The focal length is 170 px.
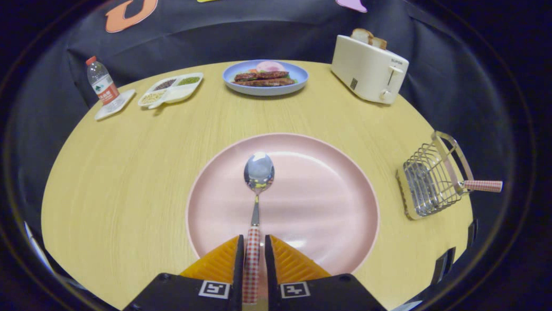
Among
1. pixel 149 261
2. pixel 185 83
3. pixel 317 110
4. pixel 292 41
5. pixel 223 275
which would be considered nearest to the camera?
pixel 223 275

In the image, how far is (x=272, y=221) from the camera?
162 millimetres

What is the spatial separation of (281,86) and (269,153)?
181 mm

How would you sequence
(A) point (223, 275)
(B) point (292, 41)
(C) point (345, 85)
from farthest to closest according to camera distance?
(B) point (292, 41) → (C) point (345, 85) → (A) point (223, 275)

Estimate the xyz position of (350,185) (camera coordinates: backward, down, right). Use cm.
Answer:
(-19.2, 4.0, 9.3)

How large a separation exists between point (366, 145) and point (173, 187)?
0.988ft

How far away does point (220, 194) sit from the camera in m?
0.17

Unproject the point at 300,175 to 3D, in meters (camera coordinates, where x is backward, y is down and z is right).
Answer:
(-0.203, 0.027, 0.029)

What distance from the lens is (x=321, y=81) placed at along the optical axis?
40.1 cm

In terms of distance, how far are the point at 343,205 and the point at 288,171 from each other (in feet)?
0.27

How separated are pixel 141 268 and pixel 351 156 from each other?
34.1 centimetres

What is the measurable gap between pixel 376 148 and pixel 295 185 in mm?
176

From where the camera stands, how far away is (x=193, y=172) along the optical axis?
7.97 inches

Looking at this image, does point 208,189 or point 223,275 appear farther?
point 208,189

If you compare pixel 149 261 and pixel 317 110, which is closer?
pixel 149 261

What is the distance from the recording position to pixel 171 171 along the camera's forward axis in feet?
0.66

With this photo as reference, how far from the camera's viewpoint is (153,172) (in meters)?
0.20

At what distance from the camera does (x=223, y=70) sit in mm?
427

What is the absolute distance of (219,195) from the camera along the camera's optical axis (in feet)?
0.57

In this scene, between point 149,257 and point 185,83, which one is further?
point 185,83

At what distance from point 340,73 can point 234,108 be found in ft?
1.07

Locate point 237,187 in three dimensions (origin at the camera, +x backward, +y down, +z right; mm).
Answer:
(-183, 40, -42)

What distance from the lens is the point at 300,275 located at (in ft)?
0.25
